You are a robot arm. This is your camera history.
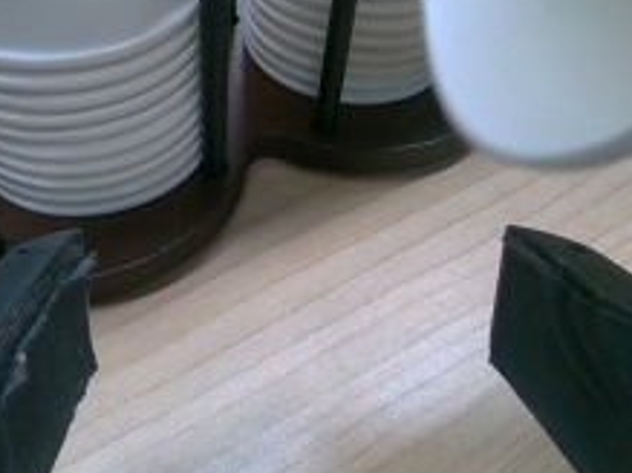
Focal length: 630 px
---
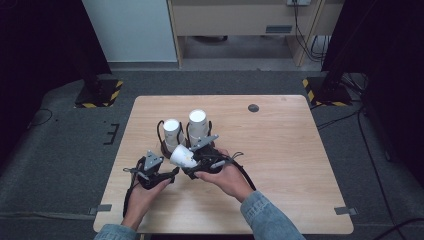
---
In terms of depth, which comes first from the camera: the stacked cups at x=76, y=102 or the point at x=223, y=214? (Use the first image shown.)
The stacked cups at x=76, y=102
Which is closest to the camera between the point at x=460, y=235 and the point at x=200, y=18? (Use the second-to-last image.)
The point at x=200, y=18
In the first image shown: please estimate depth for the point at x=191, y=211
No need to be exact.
About 17 cm
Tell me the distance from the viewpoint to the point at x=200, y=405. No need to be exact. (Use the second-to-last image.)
About 15 cm
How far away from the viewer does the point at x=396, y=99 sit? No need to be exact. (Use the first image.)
About 20 cm
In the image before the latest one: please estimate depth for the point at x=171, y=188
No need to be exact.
About 17 cm
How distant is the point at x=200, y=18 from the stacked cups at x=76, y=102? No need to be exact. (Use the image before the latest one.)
About 3 cm
